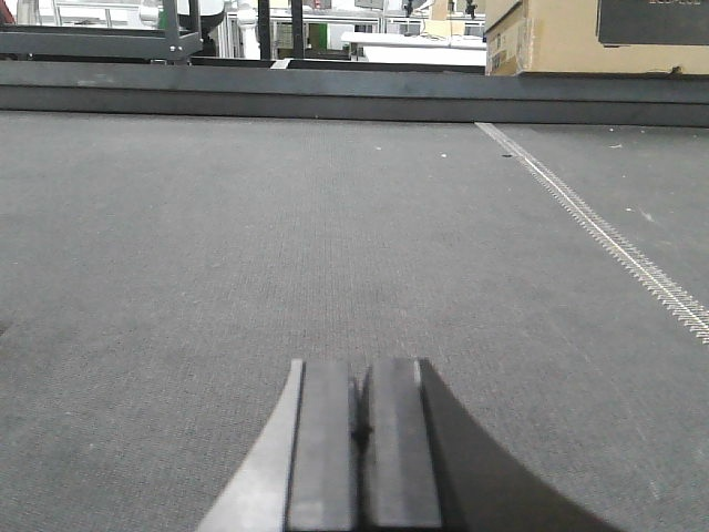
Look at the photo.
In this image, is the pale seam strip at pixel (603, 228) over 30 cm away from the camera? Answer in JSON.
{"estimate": true}
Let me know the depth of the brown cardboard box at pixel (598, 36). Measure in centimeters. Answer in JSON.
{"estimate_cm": 87.6}
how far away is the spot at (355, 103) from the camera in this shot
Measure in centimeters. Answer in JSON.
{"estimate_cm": 92.1}
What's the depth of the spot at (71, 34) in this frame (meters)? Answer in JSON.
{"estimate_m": 1.512}
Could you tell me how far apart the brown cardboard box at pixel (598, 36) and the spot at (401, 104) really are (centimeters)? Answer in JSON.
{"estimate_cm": 32.7}
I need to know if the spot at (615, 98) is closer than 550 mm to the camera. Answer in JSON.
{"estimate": false}
